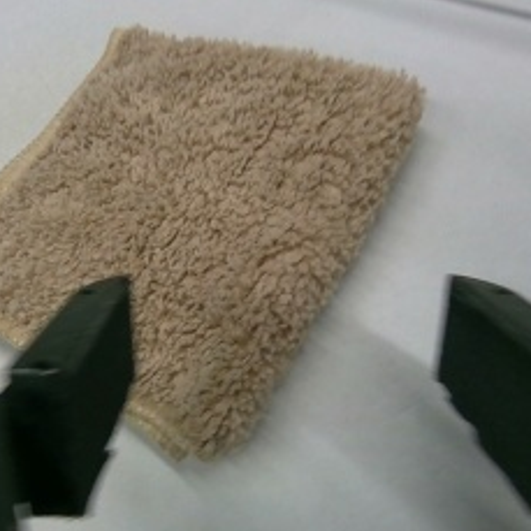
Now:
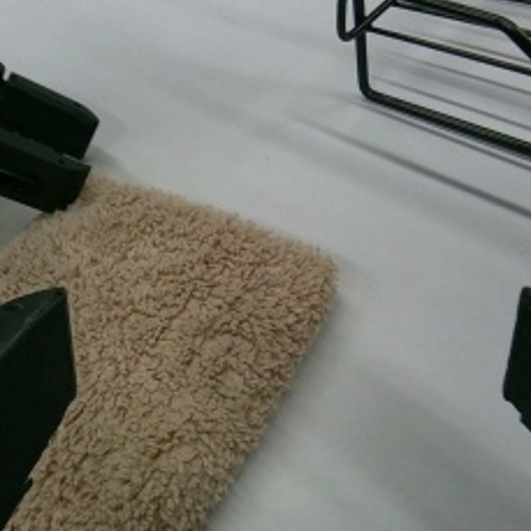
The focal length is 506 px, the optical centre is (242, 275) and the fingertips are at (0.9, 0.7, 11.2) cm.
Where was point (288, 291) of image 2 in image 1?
[377, 110]
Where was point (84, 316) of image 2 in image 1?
[163, 157]
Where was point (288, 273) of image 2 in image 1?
[375, 94]
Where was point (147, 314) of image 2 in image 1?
[229, 148]
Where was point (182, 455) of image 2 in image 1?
[288, 258]
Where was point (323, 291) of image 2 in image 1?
[412, 108]
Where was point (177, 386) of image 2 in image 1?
[271, 205]
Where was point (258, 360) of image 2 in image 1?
[354, 173]
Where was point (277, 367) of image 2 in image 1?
[373, 179]
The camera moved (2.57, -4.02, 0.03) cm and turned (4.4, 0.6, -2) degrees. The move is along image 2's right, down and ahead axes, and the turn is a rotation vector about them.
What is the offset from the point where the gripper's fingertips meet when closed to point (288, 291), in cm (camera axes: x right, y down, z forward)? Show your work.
Match in image 1: (377, 110)
Lens distortion: small
Corrected for the turn = (377, 110) rotated by (-4.4, -0.6, 2) degrees = (373, 157)
Parallax in y = 157 − 291 = -134 px
Pixels from centre = 157 − 275 = -118 px
Depth = (focal length × move down − pixels from centre × move ahead) / parallax = (506 × (-4.02) − (-118) × 0.03) / (-134) = (-2034.12 − (-3.54)) / (-134) = -2030.58 / (-134) = 15.2 cm
Right of the camera = (x − centre x) × depth / focal length = (288 − 242) × 15.2 / 506 = 1.4 cm
Down from the camera = (y − centre y) × depth / focal length = (291 − 275) × 15.2 / 506 = 0.5 cm
Offset = (right, down, depth) − fingertips = (1.4, 0.5, 15.2) − (0.9, 0.7, 11.2) = (0.5, -0.2, 4.0) cm
Between the fingers? no
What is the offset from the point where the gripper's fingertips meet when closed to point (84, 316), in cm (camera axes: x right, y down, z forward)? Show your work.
Match in image 1: (163, 157)
Lens distortion: small
Corrected for the turn = (163, 157) rotated by (-4.4, -0.6, 2) degrees = (162, 194)
Parallax in y = 194 − 316 = -122 px
Pixels from centre = 194 − 275 = -81 px
Depth = (focal length × move down − pixels from centre × move ahead) / parallax = (506 × (-4.02) − (-81) × 0.03) / (-122) = (-2034.12 − (-2.43)) / (-122) = -2031.69 / (-122) = 16.7 cm
Right of the camera = (x − centre x) × depth / focal length = (84 − 242) × 16.7 / 506 = -5.2 cm
Down from the camera = (y − centre y) × depth / focal length = (316 − 275) × 16.7 / 506 = 1.4 cm
Offset = (right, down, depth) − fingertips = (-5.2, 1.4, 16.7) − (0.9, 0.7, 11.2) = (-6.1, 0.7, 5.5) cm
Between the fingers? no
